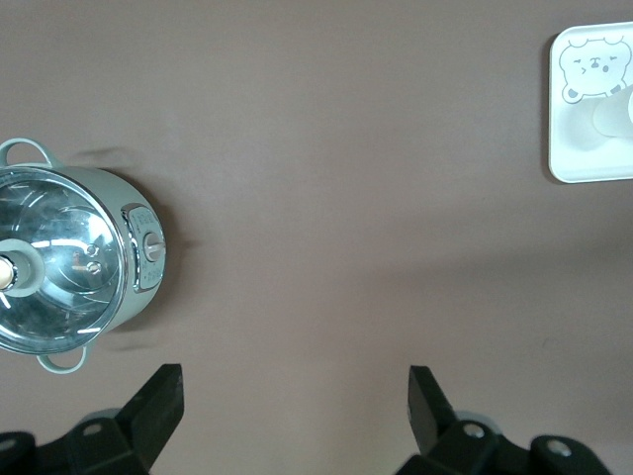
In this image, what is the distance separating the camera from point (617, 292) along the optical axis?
603 millimetres

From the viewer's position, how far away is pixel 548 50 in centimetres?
55.8

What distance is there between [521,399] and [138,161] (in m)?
0.728

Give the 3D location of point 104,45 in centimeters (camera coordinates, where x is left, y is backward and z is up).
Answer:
(32.3, -57.0, 29.5)

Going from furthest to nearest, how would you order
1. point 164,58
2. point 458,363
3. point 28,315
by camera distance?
point 458,363 > point 164,58 > point 28,315

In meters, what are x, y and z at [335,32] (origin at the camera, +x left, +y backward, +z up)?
(-0.024, -0.561, 0.308)

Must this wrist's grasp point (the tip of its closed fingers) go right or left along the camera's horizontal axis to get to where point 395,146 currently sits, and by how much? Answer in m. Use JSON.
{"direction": "right", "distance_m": 0.125}

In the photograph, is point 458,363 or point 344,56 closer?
point 344,56

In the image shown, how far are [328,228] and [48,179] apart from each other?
1.231 feet

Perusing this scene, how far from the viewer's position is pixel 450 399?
0.633 meters

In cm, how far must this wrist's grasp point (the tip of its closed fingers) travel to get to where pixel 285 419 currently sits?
53.8

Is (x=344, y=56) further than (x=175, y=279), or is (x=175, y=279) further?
(x=175, y=279)

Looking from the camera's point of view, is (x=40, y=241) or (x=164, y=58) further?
(x=164, y=58)

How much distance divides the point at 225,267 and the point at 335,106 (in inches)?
11.94

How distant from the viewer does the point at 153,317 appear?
0.626 m

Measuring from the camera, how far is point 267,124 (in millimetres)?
581

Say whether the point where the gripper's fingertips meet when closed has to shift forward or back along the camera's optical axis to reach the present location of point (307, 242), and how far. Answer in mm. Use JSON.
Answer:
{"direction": "forward", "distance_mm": 440}

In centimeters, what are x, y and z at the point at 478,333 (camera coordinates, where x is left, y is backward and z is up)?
(-25.6, -61.7, -14.9)

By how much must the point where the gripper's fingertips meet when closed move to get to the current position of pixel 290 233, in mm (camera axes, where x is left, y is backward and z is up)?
(36, -438, 76)

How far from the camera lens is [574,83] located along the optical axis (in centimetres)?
56.1

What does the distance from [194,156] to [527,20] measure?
0.533 m

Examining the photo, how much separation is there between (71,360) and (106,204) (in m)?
0.315

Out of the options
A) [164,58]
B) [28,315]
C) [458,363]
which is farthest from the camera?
[458,363]

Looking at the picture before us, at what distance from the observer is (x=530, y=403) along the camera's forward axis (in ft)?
2.069

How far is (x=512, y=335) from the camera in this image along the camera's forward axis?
616 millimetres

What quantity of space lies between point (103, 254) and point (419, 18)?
566mm

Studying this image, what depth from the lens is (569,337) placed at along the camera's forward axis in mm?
615
